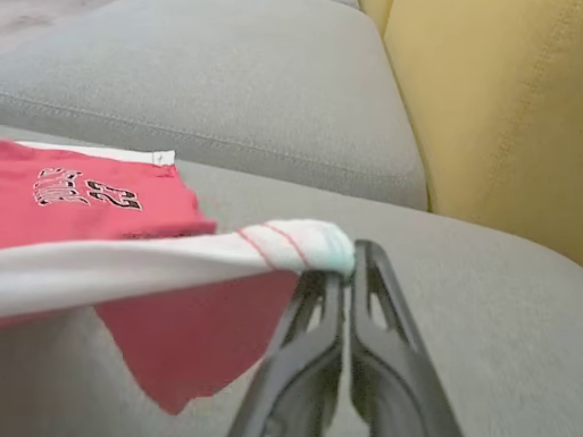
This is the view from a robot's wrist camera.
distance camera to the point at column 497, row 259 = 44.7 cm
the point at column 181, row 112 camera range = 64.8 cm
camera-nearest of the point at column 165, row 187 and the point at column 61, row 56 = the point at column 165, row 187
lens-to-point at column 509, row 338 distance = 35.1 cm
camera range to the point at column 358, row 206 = 47.7 cm
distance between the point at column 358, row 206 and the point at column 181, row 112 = 27.2 cm
